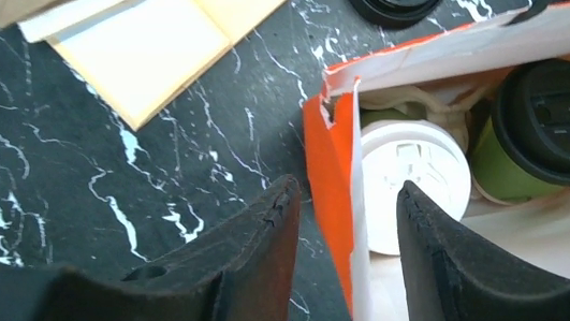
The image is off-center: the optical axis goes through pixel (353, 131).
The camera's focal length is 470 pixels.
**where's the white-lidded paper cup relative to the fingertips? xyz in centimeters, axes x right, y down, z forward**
(3.6, -0.6, 12.8)

